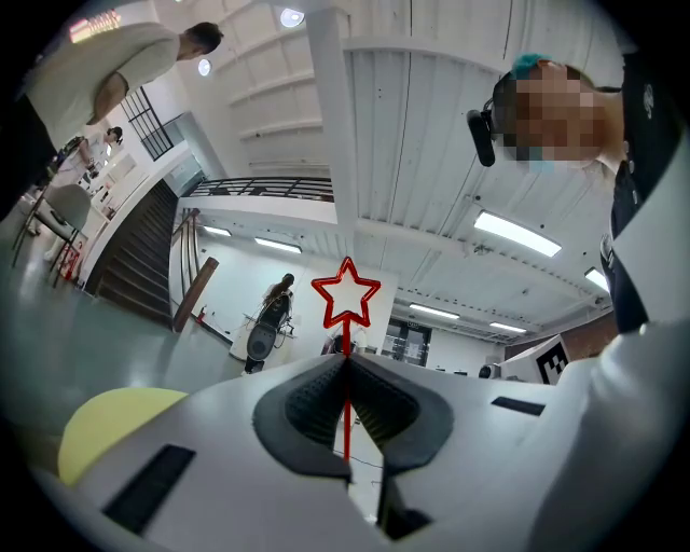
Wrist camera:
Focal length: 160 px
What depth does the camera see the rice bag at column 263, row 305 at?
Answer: rice bag not visible
